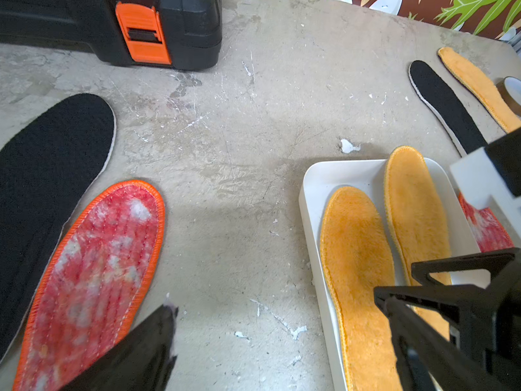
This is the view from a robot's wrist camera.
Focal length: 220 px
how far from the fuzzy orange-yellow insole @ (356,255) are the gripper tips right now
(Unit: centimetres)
14.7 centimeters
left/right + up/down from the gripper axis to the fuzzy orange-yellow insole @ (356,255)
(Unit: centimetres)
7.2 centimeters right, 6.7 centimeters down
